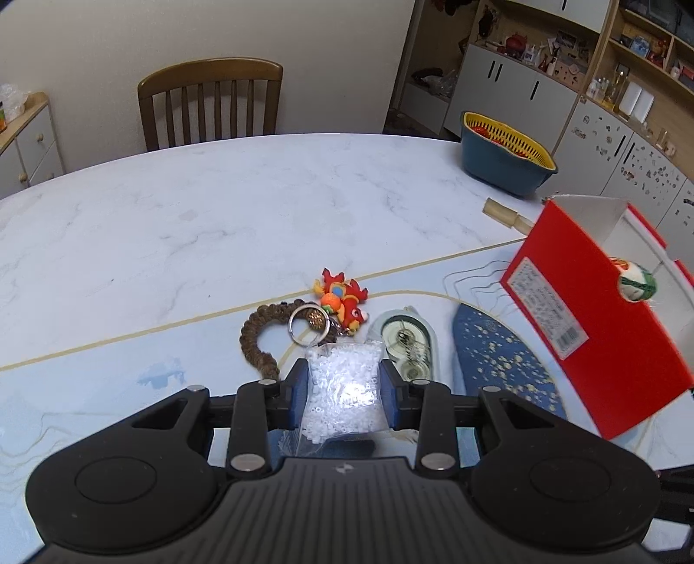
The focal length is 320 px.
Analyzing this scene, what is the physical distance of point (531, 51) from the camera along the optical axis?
5.530 feet

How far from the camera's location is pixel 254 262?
278 mm

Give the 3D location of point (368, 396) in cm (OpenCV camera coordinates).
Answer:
(1.1, 4.9, 14.3)

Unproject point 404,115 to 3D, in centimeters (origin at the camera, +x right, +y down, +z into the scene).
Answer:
(57.3, -164.9, 273.0)

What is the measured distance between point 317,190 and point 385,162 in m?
0.140

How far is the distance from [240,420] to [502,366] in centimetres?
23.7

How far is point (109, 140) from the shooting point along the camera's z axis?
792 millimetres

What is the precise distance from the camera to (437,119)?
2473 mm

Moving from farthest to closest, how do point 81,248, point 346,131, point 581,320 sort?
point 346,131 > point 81,248 > point 581,320

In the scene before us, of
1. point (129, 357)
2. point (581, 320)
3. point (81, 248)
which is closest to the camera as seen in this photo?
point (129, 357)

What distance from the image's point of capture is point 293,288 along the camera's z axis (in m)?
0.266

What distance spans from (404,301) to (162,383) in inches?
8.04

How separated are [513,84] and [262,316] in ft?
7.938

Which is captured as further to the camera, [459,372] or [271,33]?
[271,33]

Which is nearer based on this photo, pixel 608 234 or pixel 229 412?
pixel 229 412

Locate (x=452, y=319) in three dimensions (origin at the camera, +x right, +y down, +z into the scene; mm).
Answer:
(95, 27, 274)

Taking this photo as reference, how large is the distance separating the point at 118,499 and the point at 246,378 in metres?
0.172

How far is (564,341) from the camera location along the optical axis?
250 mm

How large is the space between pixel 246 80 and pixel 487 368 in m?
1.052

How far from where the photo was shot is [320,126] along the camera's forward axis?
46.26 inches

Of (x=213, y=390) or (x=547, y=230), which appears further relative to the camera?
(x=547, y=230)

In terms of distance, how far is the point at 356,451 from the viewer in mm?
185

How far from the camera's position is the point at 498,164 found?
16.82 inches
